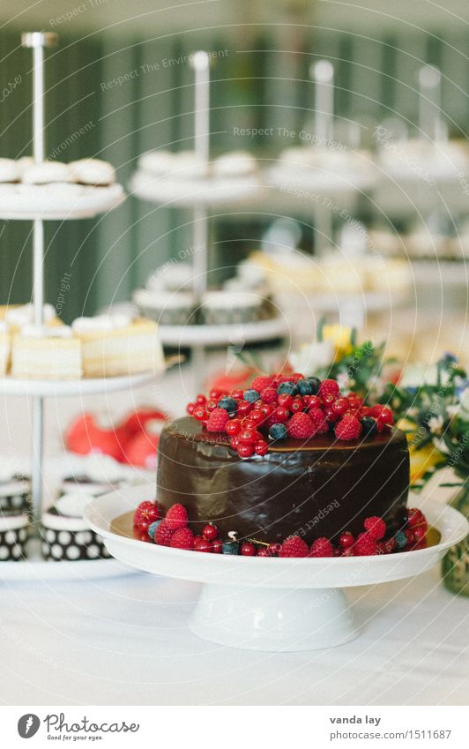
- How much more distant than point 316,404 is the cake slice at pixel 118,345?
- It's 0.20 m farther away.
- Between the metal stand rod at pixel 39,254 and the cake stand plate at pixel 193,189, which is nearer the lens?
- Closer: the metal stand rod
- Guess how far the polka dot cupcake liner at pixel 69,540 is from the lens.
- Depth: 1.20 m.
- Estimate the distance between the camera and point 321,506.
- Its depth is about 1.06 m.
